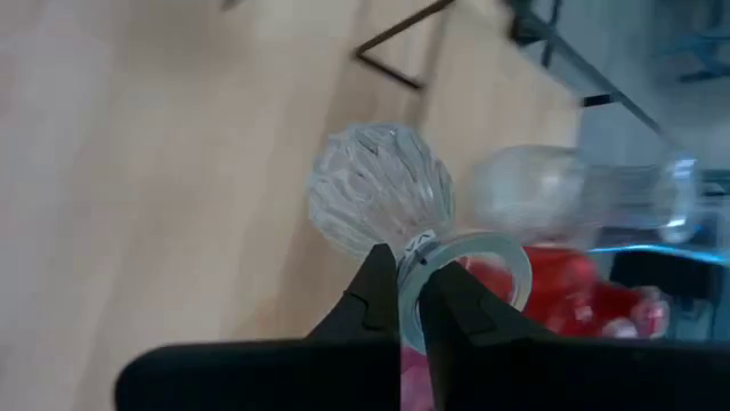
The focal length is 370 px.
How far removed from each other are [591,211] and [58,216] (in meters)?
0.383

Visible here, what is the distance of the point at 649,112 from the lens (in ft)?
8.569

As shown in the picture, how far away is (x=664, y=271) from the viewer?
7.317 feet

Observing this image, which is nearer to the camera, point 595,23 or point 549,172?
point 549,172

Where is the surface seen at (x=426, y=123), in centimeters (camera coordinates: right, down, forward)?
(4.6, -6.0, 27.2)

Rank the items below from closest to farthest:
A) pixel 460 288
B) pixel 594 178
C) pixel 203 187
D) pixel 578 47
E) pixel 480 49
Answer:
1. pixel 460 288
2. pixel 594 178
3. pixel 480 49
4. pixel 203 187
5. pixel 578 47

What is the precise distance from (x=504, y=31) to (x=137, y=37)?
1.531ft

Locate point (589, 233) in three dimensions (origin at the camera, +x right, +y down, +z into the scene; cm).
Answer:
(15.9, 1.9, 25.9)

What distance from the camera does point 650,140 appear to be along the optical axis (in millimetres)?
2665

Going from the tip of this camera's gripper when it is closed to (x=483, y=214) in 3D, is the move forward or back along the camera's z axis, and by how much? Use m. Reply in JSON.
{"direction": "forward", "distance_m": 0.181}

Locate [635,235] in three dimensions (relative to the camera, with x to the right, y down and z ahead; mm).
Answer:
(177, 19, 238)

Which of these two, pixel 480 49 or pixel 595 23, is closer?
pixel 480 49

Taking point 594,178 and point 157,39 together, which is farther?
point 157,39

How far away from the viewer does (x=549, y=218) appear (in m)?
0.264

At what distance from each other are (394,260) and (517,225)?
0.210 metres

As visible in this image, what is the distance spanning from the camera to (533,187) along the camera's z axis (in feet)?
0.877

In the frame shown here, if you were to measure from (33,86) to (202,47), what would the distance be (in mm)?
124

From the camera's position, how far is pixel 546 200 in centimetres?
26.3

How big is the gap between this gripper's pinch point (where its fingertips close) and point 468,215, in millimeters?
200

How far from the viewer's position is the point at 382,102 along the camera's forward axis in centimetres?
42.6

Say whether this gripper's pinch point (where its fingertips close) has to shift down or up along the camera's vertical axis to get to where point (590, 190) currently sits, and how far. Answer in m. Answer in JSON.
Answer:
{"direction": "up", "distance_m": 0.029}

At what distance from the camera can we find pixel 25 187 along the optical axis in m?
0.264

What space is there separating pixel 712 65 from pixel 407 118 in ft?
11.687

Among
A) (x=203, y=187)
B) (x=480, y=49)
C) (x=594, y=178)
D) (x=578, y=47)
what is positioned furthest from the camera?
(x=578, y=47)

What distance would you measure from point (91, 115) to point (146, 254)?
0.115 meters

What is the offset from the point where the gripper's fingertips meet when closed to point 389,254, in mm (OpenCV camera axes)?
(-4, -6, -11)

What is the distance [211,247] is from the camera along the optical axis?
0.333 metres
